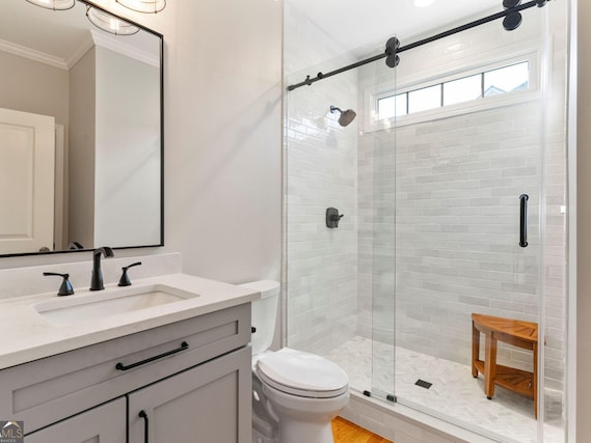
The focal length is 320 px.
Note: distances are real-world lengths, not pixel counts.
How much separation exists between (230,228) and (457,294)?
179 cm

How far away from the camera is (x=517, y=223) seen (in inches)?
84.0

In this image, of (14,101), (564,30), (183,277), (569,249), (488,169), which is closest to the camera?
(569,249)

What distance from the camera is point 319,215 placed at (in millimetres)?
2482

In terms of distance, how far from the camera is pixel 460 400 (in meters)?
1.92

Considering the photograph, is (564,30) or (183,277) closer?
(183,277)

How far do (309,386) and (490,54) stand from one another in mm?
2508

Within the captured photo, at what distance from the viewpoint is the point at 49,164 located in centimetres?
116

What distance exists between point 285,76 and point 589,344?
86.6 inches

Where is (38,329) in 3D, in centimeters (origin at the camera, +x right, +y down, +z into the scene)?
(-62, 26, 75)

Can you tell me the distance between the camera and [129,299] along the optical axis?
4.00ft

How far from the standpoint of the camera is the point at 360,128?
2712 mm

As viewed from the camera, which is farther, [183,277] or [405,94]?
[405,94]

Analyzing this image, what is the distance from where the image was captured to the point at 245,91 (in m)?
1.90

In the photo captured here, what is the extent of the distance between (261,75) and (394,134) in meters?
1.00

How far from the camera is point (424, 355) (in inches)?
98.4

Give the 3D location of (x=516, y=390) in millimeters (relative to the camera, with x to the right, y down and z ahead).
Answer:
(1285, 984, 1860)

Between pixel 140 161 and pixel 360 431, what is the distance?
1.88m

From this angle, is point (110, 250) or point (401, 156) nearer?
point (110, 250)

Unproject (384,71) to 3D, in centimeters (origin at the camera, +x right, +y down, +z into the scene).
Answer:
(59, -100, 211)

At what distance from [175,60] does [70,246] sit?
976 millimetres

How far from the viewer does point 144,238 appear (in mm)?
1404

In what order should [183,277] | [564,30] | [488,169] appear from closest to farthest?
[183,277] → [564,30] → [488,169]
